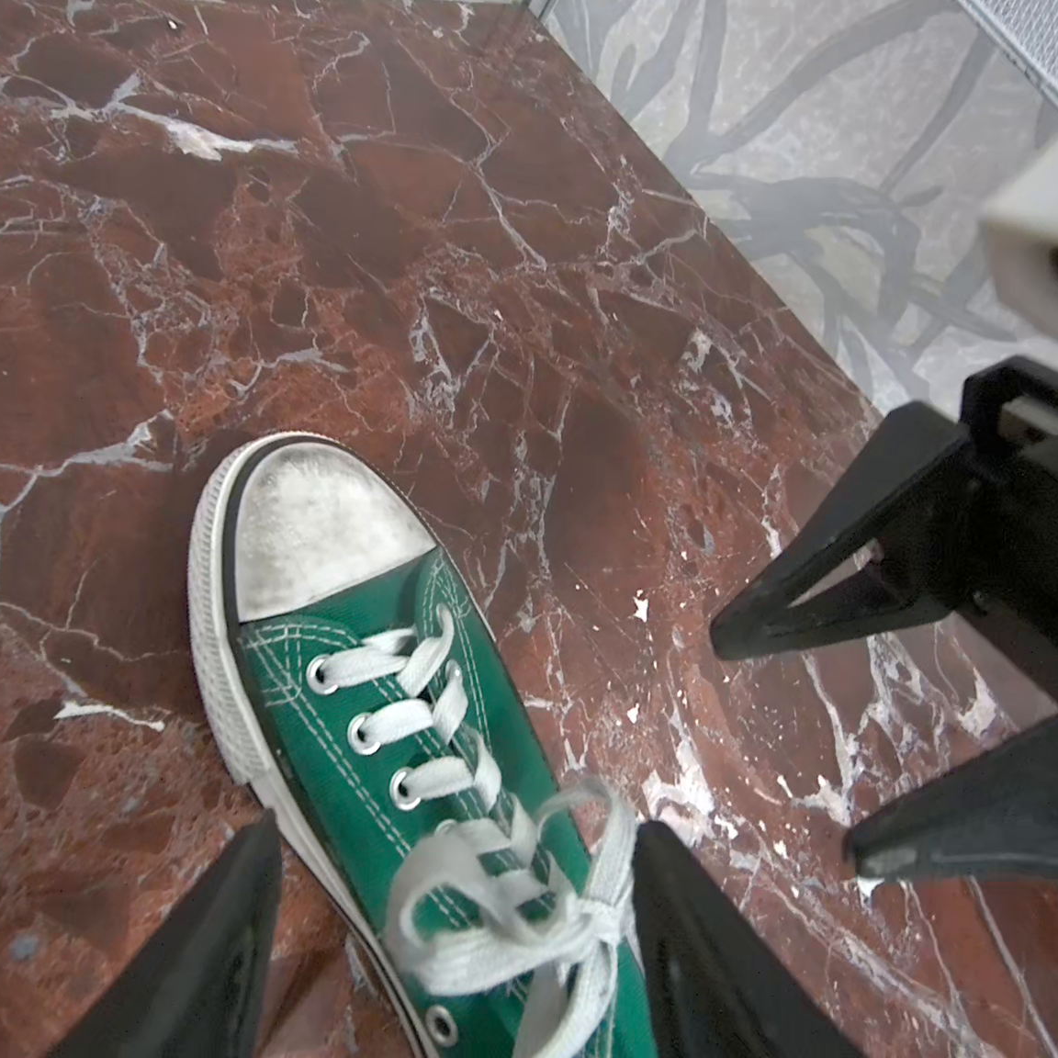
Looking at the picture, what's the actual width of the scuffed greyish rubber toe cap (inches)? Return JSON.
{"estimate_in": 2.2}
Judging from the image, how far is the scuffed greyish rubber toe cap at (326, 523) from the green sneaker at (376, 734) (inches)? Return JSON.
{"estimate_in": 2.3}
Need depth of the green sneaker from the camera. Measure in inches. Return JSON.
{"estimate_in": 6.5}
